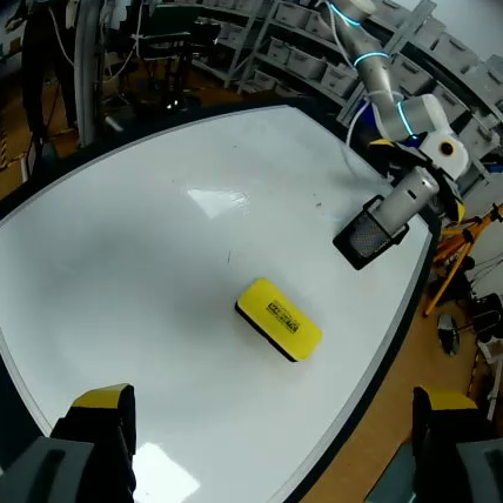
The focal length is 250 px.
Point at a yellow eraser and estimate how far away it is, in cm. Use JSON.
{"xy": [263, 306], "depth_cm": 29.6}
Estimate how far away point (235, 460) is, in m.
0.228
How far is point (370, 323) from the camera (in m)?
0.377
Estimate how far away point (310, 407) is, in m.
0.286
